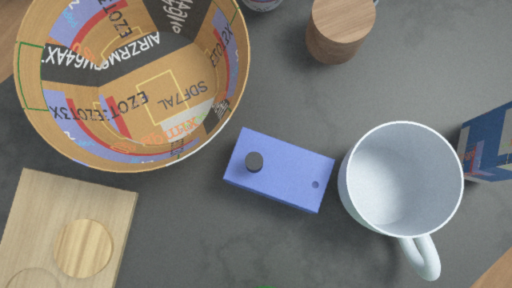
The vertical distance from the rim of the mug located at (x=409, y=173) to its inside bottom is 2.6 in.
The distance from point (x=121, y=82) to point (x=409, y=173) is 9.6 in.
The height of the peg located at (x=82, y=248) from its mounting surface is 0.3 in.
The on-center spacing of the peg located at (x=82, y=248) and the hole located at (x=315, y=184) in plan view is 7.1 in.
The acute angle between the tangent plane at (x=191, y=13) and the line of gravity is 22 deg.
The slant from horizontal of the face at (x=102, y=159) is 70 deg.
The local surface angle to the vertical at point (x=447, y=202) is 1 deg.
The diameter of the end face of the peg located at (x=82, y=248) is 1.7 in.
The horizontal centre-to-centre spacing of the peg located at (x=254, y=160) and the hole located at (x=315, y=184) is 1.8 in.
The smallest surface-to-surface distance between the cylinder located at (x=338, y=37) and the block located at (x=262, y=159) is 3.2 in.
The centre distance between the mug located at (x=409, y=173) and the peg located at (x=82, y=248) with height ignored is 9.2 in.
